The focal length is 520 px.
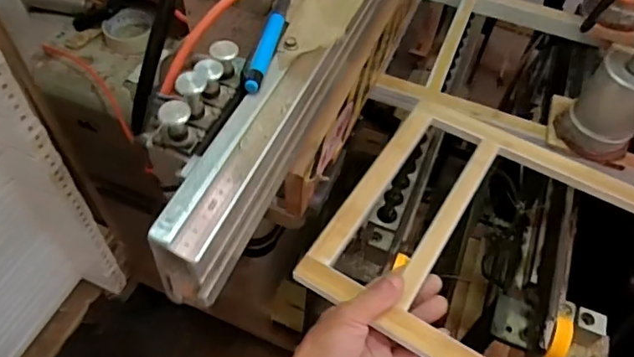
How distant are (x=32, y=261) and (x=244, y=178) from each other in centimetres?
56.3

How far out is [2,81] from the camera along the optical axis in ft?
1.565

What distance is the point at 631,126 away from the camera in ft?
1.919

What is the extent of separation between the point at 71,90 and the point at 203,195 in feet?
2.307

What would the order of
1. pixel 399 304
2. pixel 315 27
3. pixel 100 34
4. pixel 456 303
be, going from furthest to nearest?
pixel 456 303
pixel 100 34
pixel 399 304
pixel 315 27

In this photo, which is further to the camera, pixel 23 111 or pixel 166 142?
pixel 23 111

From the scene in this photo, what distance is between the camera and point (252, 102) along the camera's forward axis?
0.349 metres

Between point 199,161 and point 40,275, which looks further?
point 40,275

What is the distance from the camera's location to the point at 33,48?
85.0 centimetres

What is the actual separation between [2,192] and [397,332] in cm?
49.6

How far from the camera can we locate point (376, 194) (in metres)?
0.552

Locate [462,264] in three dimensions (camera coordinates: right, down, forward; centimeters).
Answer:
(31.2, 18.4, 113.2)

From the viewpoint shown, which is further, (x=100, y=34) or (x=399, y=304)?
(x=100, y=34)

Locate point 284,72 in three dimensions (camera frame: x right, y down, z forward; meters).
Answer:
(-0.024, -0.076, 0.372)

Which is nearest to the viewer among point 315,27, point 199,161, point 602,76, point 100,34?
point 199,161

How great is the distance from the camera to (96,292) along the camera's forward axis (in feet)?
2.814

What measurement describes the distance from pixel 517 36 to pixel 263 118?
4.311ft

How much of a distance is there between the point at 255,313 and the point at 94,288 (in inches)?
17.64

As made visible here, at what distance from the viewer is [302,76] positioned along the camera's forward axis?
38.0cm

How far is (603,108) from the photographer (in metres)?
0.583

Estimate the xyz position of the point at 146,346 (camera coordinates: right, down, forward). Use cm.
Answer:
(-46.2, 45.3, 139.7)

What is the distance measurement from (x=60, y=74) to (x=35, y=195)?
343 millimetres

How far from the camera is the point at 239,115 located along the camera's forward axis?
340 mm
